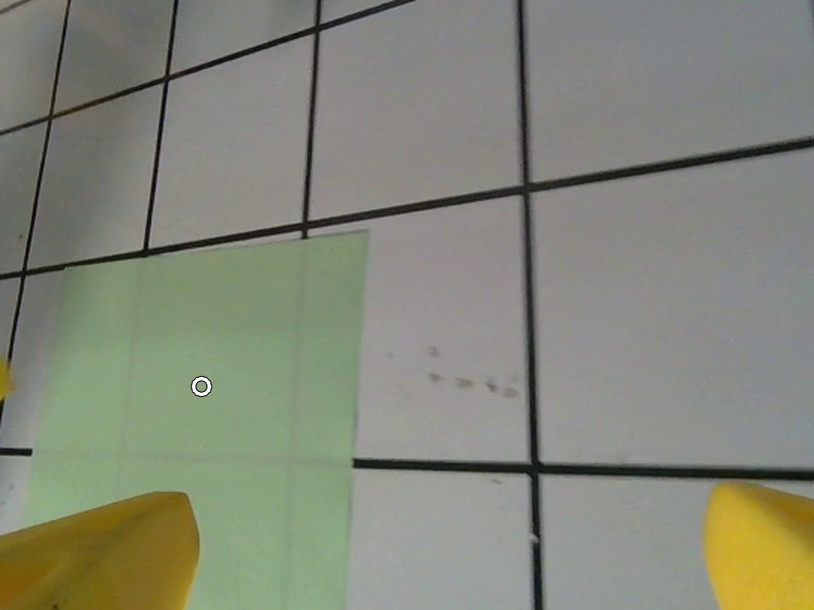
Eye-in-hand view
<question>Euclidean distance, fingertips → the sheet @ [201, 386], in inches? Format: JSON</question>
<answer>{"answer_in": 8.0}</answer>
